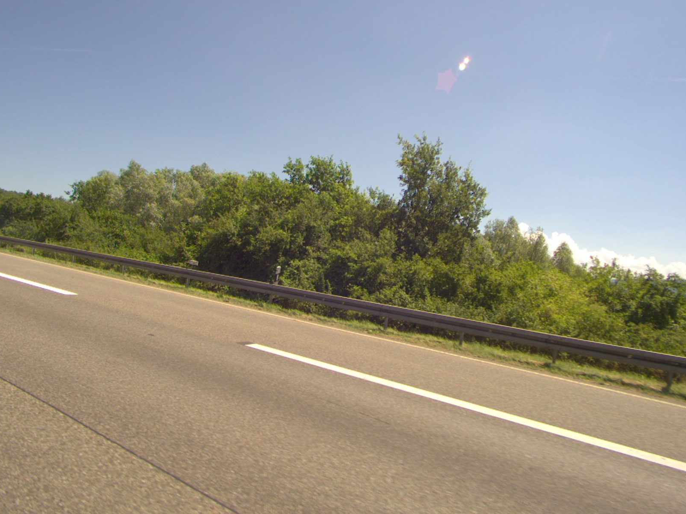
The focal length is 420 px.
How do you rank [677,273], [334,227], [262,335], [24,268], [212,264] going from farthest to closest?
[334,227], [212,264], [24,268], [677,273], [262,335]

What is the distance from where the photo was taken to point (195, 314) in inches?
394

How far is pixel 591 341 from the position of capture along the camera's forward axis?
10628 millimetres

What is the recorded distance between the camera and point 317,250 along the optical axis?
1767cm

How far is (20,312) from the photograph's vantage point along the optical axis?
24.6ft

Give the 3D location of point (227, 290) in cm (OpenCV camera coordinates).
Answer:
(-451, 126, 1654)

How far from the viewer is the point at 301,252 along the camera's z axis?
1694 cm

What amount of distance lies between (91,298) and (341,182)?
13.9 metres

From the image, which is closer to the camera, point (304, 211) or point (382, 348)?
point (382, 348)

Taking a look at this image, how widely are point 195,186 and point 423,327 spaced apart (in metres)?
46.0

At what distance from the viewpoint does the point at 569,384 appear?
7643 mm

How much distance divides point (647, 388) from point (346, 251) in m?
9.53

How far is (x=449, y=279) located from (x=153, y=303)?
855 centimetres

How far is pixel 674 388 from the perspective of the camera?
8.11 meters

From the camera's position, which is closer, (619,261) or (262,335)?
(262,335)

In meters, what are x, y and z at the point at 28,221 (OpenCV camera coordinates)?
(-23.45, -2.56, 31.52)

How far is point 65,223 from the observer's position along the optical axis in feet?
88.2

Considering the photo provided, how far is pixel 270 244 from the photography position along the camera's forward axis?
54.3ft

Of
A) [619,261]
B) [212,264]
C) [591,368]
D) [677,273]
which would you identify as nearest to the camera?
[591,368]

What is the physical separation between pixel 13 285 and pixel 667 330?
17.3 meters

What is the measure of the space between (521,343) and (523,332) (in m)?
0.22

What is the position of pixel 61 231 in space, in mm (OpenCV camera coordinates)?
(-18003, -1557, 26969)

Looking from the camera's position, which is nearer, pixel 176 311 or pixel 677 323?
pixel 176 311
